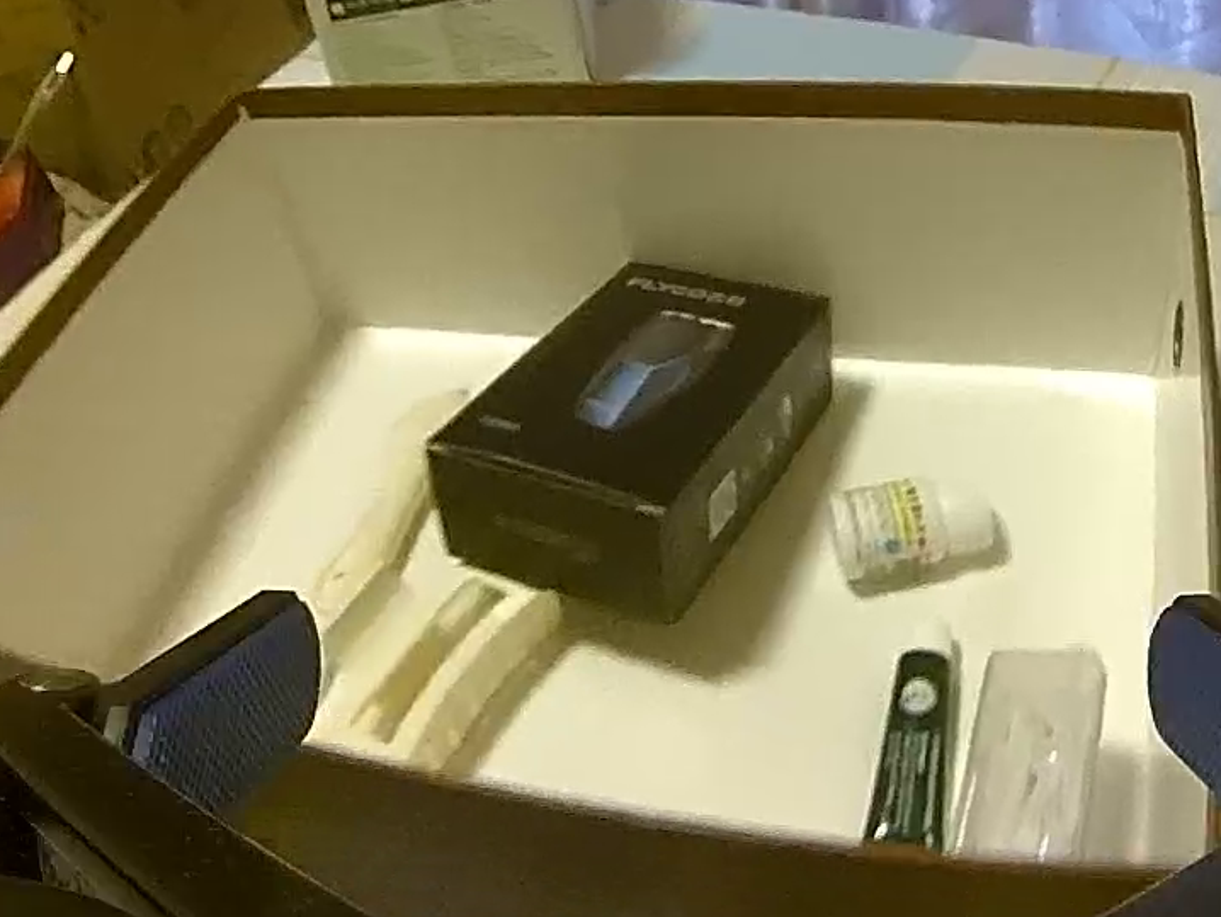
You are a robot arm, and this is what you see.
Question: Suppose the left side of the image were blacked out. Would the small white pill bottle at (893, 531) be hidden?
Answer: no

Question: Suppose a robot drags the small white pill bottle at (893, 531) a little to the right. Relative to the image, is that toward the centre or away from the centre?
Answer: away from the centre

